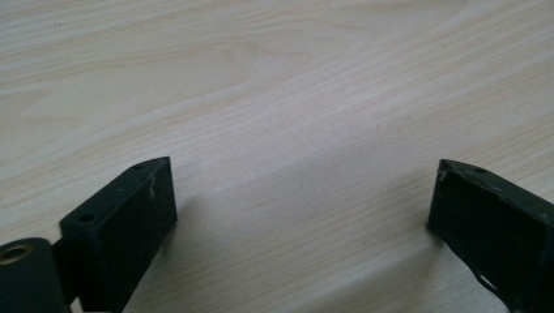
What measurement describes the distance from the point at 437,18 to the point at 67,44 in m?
0.188

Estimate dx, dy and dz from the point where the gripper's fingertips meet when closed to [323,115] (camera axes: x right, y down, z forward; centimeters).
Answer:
(1.0, -2.5, 0.5)

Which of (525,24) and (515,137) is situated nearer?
(515,137)

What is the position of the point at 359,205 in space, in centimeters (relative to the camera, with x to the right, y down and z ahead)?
(2.9, 1.7, 10.1)

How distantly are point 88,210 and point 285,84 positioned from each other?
0.091 meters

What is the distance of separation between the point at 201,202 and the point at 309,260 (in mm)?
42

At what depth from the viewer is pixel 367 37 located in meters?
0.140

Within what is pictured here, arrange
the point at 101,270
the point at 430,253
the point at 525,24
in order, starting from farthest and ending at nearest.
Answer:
1. the point at 525,24
2. the point at 430,253
3. the point at 101,270

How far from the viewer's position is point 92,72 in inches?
5.18

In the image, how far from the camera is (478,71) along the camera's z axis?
0.422 ft

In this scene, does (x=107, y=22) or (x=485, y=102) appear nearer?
(x=485, y=102)

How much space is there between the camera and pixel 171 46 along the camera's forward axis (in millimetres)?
139

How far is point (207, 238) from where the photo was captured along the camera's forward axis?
0.316ft

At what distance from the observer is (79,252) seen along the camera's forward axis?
0.188ft

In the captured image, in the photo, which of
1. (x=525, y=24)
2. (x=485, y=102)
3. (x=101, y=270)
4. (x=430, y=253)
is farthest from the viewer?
(x=525, y=24)

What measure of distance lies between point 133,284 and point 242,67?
0.322 feet

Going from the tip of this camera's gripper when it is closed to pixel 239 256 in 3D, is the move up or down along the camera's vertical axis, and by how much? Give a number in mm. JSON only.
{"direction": "down", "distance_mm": 25}

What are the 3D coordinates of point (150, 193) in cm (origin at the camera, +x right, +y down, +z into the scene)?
(-3.4, 1.0, 7.6)

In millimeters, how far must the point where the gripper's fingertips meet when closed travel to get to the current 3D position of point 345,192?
19

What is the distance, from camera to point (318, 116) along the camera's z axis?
0.388 feet

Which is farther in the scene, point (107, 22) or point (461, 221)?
point (107, 22)

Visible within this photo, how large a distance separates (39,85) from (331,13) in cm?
14.5

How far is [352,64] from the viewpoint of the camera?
131 mm

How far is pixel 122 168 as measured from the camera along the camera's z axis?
4.27 inches

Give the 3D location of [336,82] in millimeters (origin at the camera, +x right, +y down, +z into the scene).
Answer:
(26, -33, 126)

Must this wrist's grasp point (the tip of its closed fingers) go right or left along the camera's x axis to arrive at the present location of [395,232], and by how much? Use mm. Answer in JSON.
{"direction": "right", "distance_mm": 31}

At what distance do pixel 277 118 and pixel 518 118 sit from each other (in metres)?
0.100
